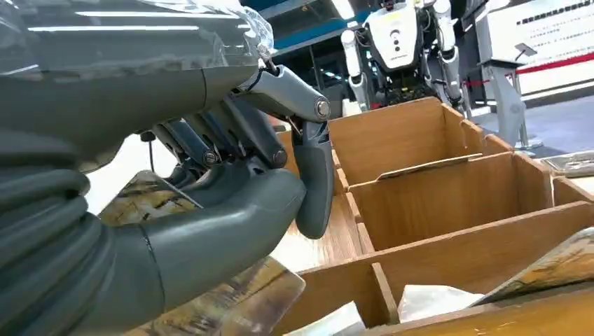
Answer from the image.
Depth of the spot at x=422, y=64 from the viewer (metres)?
1.70 metres.
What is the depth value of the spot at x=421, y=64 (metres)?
1.70 metres.
